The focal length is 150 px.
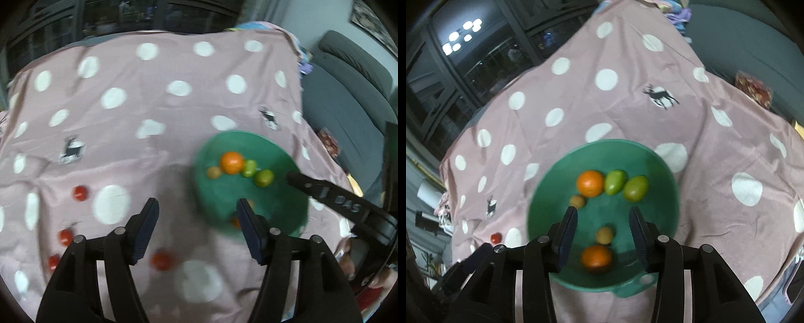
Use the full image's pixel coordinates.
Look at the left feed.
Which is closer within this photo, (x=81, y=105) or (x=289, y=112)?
(x=81, y=105)

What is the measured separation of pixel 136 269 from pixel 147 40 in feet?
1.966

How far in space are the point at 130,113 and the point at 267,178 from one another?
355 mm

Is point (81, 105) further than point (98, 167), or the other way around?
point (81, 105)

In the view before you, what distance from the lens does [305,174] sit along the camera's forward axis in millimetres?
374

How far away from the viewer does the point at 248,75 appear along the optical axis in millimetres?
456

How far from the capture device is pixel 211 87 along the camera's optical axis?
0.457 m

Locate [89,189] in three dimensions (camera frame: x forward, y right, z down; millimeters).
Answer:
(220, -196, 49)

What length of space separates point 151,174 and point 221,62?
0.449 meters

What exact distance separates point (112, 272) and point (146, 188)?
20.9 cm

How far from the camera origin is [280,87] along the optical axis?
1.529 ft

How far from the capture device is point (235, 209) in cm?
25.8

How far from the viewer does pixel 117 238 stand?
2.49 inches

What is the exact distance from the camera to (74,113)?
30.9 centimetres

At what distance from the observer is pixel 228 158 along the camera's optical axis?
0.915 ft

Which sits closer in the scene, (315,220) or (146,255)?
(146,255)

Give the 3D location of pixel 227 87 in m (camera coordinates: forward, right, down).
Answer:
(0.464, 0.092, -0.253)
